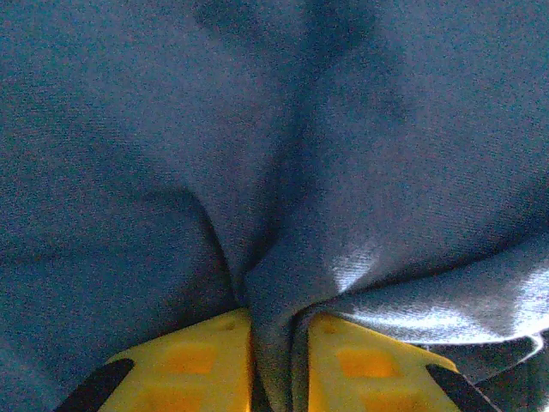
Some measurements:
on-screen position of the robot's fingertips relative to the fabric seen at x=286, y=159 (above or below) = below
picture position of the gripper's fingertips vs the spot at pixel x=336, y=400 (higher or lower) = higher
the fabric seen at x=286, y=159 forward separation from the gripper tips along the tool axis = 0.4 inches
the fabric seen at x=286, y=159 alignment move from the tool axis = 0.1 inches to the right, 1.8 inches up
